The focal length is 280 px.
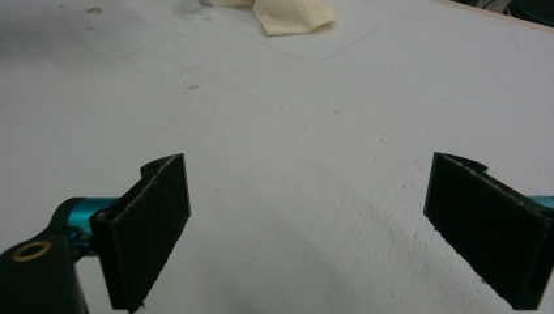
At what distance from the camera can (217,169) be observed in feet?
0.63

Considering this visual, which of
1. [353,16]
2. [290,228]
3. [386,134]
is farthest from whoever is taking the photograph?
[353,16]

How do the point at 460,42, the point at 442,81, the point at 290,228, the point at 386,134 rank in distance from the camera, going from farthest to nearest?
the point at 460,42
the point at 442,81
the point at 386,134
the point at 290,228

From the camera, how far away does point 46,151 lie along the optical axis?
20.3 cm

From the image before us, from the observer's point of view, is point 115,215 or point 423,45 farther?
point 423,45

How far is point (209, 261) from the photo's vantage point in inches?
5.90

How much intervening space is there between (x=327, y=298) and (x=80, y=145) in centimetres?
19.7

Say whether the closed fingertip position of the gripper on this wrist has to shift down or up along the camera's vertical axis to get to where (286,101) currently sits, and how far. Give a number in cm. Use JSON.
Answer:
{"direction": "up", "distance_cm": 5.5}

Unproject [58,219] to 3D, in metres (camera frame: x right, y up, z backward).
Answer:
(-0.054, -0.015, -0.070)

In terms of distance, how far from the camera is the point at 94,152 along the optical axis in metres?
0.20

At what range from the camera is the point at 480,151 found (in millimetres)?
201

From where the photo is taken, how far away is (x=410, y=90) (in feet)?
0.82

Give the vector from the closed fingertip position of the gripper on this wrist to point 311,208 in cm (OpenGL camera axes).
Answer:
(1.2, -2.2, -5.8)

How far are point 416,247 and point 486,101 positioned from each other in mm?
164

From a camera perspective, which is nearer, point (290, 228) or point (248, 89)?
point (290, 228)

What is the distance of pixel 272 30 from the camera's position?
1.043 feet

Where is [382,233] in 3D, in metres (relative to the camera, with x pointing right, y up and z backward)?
(0.060, -0.043, -0.160)

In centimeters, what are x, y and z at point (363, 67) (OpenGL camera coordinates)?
(8.5, 8.7, -27.3)

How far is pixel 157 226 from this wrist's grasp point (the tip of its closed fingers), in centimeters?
5.5

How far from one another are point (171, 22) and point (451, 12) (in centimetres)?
34.8

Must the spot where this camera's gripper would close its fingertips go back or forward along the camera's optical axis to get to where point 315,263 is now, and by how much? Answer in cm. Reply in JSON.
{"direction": "forward", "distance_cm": 3.6}

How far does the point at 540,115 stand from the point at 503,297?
0.760 feet

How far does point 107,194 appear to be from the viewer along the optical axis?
0.18m

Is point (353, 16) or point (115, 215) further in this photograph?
point (353, 16)

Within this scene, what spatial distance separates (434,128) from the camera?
216mm

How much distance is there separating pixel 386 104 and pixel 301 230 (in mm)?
138

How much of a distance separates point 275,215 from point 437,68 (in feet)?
0.73
